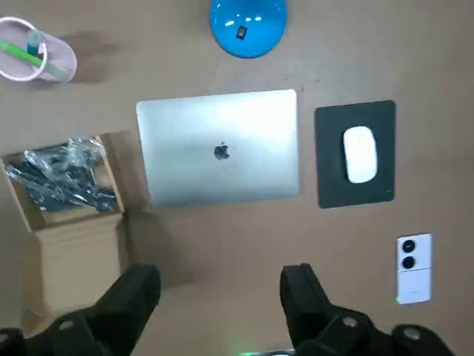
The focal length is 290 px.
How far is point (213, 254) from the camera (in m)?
0.621
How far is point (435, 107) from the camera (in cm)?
56.7
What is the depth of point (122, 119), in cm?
55.4
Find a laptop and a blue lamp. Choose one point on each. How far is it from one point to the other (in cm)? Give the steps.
Laptop: pixel (215, 148), depth ≈ 56.7 cm
Blue lamp: pixel (247, 27), depth ≈ 52.0 cm
Difference across the image ≈ 22.5 cm
Depth difference = 56.7 - 52.0 = 4.7 cm
Straight-line distance = √(difference across the image² + depth difference²) = √(22.5² + 4.7²) = 23.0 cm
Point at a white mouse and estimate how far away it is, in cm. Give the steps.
Pixel: (359, 141)
Edges: (358, 126), (363, 181)
Apparent span = √((363 - 358)² + (181 - 126)²) = 55 px
True span ≈ 11.1 cm
Distance from the camera = focal length · true span / apparent span = 290 · 11.1 / 55 = 58.5 cm
